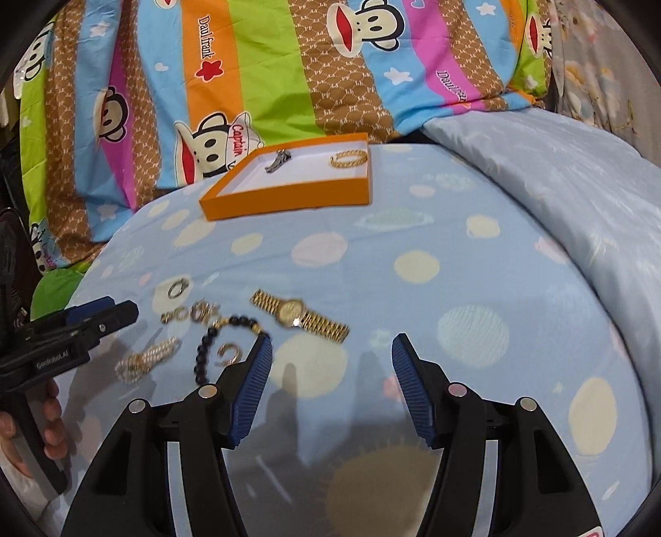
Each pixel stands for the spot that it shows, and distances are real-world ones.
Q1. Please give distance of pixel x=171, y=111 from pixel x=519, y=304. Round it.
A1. It's about 68 centimetres.

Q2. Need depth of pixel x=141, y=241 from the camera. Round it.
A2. I'd say 31 centimetres.

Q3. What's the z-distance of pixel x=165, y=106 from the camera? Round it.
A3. Looks like 40 centimetres.

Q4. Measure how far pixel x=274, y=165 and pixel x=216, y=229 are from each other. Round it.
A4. About 17 centimetres, straight-line.

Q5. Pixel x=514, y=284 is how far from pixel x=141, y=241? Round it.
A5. Roughly 46 centimetres in a straight line.

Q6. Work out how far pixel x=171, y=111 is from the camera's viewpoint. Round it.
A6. 40 centimetres, roughly.

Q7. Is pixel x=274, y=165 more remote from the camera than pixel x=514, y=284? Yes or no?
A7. Yes.

